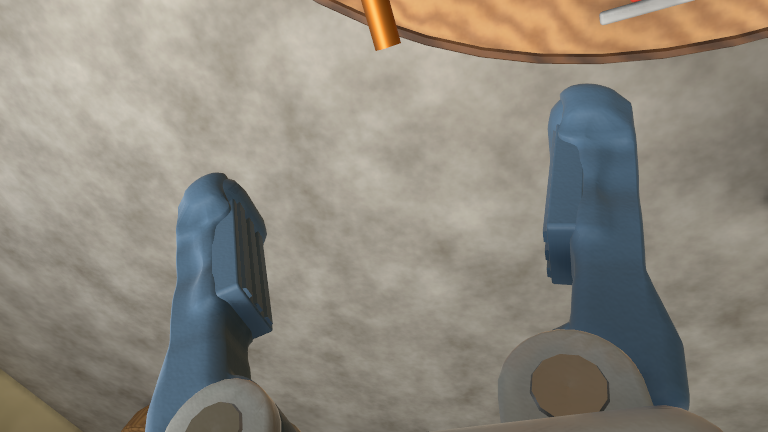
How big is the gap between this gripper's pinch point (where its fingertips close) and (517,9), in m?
0.542

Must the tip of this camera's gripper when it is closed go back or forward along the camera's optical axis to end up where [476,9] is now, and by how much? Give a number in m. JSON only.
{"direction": "forward", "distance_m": 0.473}

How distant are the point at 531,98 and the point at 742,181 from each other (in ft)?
2.331

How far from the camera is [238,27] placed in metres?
1.517

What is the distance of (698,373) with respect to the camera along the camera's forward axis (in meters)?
2.131

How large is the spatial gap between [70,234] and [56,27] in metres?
1.059

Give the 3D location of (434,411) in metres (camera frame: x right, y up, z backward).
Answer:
(0.277, -1.073, -2.724)

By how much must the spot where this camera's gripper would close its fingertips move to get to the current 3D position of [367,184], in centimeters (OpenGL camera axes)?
(-6.3, 10.3, -168.8)

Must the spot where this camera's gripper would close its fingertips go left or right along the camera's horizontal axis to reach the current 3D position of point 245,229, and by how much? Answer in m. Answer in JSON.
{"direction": "left", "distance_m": 0.034}

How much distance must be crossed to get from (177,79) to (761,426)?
288.5cm

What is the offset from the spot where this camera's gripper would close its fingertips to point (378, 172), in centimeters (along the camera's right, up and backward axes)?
(-2.2, 14.3, -164.5)

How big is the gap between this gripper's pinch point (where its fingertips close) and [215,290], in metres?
0.051

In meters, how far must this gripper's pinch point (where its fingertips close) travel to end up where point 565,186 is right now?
0.045

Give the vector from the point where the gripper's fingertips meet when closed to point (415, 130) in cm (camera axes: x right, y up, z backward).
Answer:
(10.1, 26.9, -150.9)

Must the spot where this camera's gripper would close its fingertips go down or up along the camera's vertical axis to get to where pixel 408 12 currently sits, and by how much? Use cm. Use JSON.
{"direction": "up", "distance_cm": 23.9}

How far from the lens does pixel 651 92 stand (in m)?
1.413

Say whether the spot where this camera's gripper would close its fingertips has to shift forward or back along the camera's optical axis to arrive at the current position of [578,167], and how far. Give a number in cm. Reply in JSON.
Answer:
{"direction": "back", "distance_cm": 3.1}

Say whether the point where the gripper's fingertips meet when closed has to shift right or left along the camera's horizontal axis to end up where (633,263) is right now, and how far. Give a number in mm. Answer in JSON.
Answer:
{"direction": "right", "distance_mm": 35}

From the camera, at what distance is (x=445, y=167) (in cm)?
170.2

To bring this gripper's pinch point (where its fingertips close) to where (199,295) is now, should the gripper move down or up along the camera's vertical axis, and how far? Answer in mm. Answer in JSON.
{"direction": "down", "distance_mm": 28}
